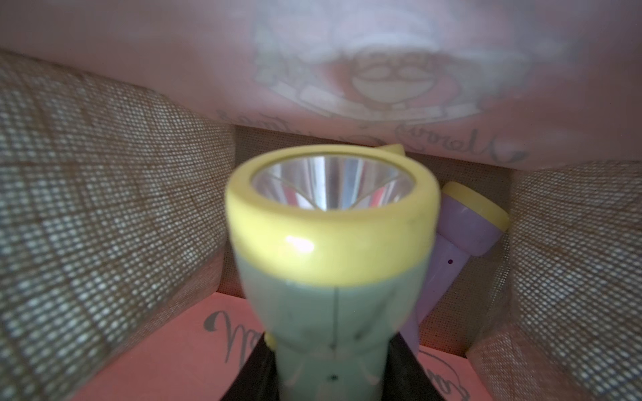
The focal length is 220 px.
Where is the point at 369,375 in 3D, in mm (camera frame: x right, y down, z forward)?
(13, 48, 65)

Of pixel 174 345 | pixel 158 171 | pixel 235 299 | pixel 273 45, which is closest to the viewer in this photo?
pixel 273 45

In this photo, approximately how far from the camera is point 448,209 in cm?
14.4

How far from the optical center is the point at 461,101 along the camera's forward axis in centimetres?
7.7

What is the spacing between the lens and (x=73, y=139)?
0.246 ft

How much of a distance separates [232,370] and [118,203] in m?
0.11

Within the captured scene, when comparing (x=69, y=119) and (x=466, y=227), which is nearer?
(x=69, y=119)

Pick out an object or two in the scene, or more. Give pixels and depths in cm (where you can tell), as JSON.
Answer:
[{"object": "lilac flashlight", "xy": [466, 229], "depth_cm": 14.1}, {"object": "pale green flashlight", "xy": [329, 277]}]

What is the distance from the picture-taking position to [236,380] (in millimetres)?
63

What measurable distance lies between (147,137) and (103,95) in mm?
20

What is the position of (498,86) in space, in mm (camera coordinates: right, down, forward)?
(49, -30, 65)

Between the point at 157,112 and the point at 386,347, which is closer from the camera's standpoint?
the point at 386,347

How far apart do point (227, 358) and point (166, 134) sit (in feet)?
0.42

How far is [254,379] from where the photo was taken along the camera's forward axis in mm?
63

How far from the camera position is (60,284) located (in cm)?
7.0

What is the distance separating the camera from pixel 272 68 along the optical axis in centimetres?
7.4

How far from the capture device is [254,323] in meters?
0.17

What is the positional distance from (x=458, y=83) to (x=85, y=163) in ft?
0.41
